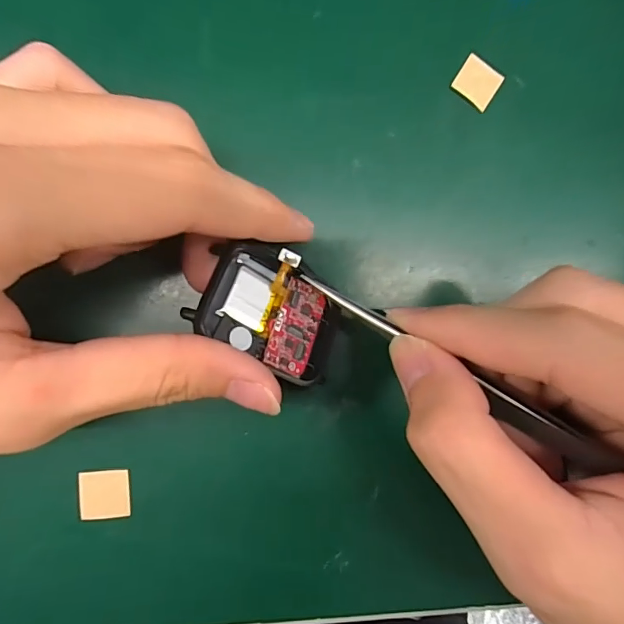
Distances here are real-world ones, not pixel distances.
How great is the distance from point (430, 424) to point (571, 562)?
42 mm

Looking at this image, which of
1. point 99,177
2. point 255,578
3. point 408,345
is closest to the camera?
point 99,177

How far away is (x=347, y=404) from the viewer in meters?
0.157

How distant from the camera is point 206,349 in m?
0.116

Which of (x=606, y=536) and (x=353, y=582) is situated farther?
(x=353, y=582)

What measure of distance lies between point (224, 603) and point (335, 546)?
42mm

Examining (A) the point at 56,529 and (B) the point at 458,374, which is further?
(A) the point at 56,529

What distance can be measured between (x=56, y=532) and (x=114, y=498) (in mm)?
20

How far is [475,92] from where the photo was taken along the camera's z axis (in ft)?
0.529

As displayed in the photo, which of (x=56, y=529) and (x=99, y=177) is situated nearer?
(x=99, y=177)

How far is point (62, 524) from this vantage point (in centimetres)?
14.3

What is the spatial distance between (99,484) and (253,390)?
6.8cm

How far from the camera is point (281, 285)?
142mm

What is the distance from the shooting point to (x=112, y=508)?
14.6cm

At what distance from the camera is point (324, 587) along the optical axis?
0.157 metres

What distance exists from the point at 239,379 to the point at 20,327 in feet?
0.176

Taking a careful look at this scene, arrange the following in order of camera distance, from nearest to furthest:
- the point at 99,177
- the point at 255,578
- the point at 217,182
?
the point at 99,177
the point at 217,182
the point at 255,578

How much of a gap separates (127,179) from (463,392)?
0.303 ft

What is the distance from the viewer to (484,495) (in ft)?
0.351

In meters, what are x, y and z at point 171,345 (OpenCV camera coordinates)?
(-0.035, 0.009, 0.113)

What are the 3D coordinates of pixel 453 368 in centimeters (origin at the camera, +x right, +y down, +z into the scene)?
(3.8, 1.5, 12.0)

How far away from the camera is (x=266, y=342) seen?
136 millimetres

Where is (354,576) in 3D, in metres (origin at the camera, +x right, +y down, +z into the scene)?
(0.015, 0.093, 0.158)
